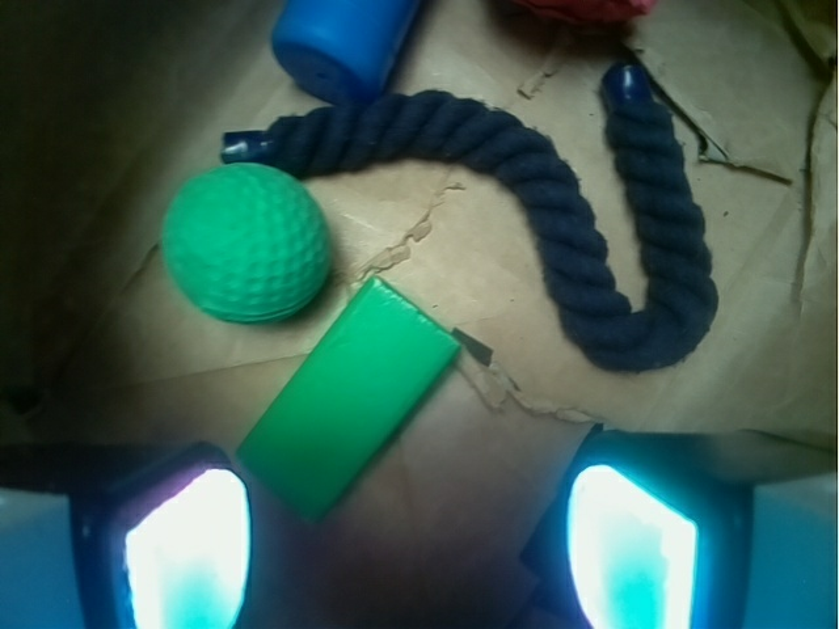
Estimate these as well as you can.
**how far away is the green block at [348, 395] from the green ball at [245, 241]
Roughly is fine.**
around 2in

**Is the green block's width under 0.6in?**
no

